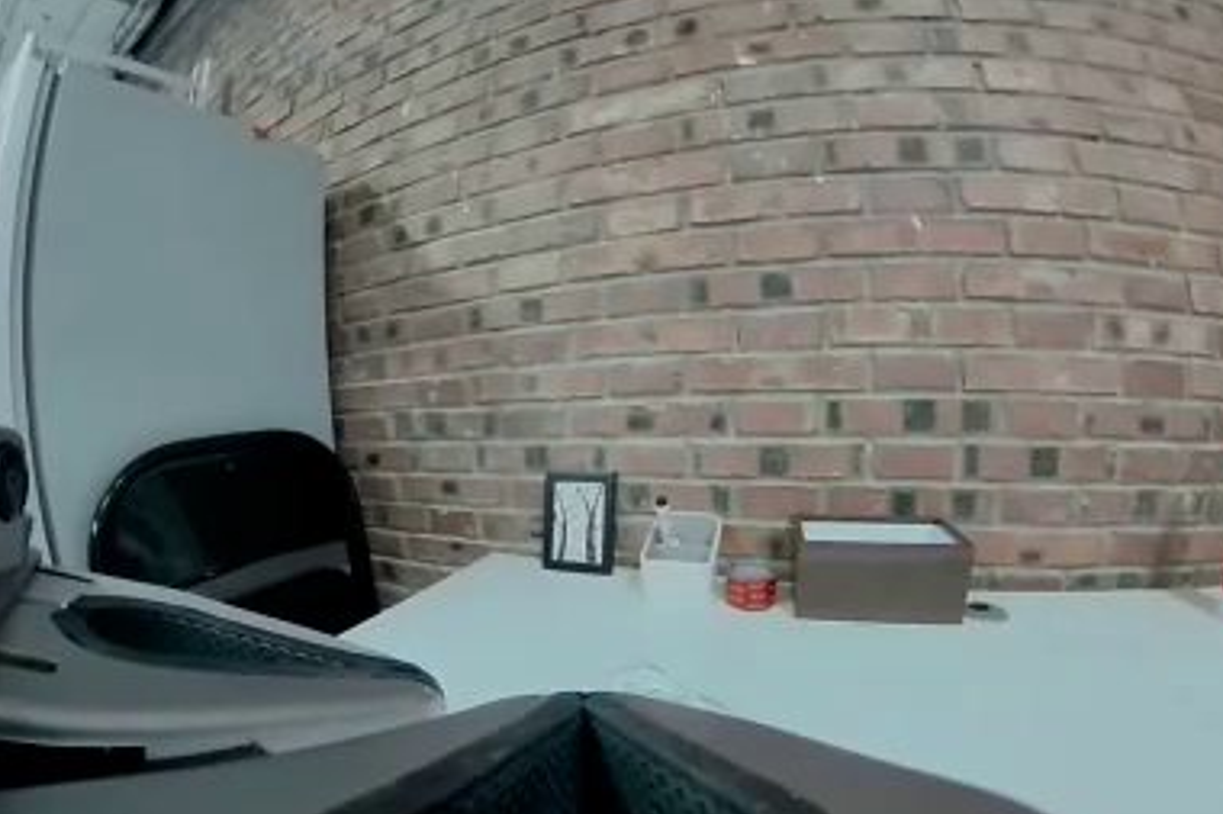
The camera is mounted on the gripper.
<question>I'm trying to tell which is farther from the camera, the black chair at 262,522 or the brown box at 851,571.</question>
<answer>black chair</answer>
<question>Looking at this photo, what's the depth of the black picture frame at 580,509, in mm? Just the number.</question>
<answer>714</answer>
